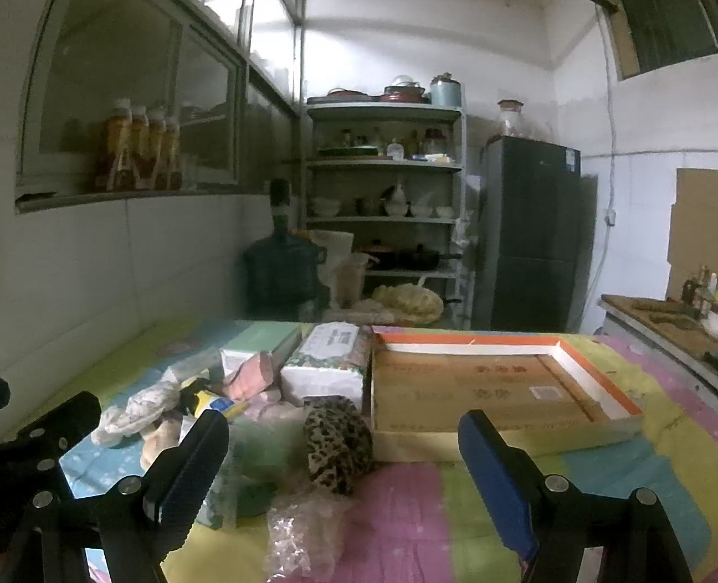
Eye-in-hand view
Give the 3D distance separating point (x=333, y=49) and point (x=241, y=60). (in meters) A rough figure will do. 1.4
Give the 3D distance separating point (x=324, y=355) and point (x=389, y=252). (in meters) A rough figure will do. 1.9
Give the 3D distance separating point (x=421, y=132) and point (x=218, y=328). (in meters) A rough figure will do. 2.2
How far back from point (x=324, y=355) is point (x=389, y=252) along the optical axis in meters? A rough figure will do. 1.8
In terms of distance from the camera, does point (x=421, y=132) exceed point (x=218, y=328)? Yes or no? Yes.
